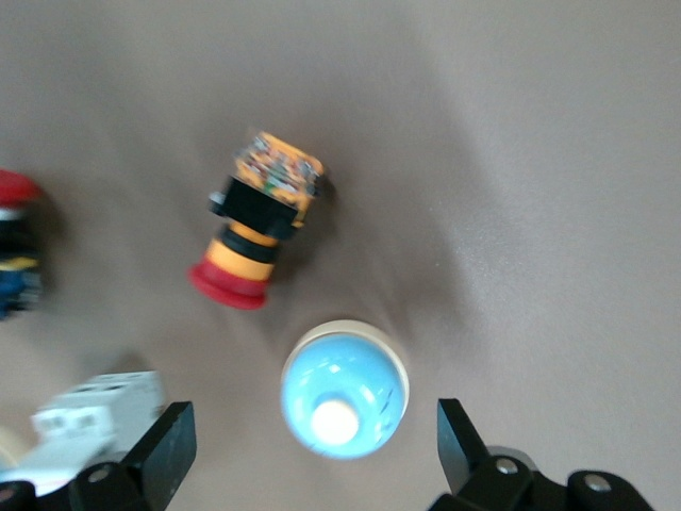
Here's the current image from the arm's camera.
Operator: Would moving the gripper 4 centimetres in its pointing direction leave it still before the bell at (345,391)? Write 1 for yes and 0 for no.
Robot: 0
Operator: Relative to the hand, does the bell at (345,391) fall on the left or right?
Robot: Right
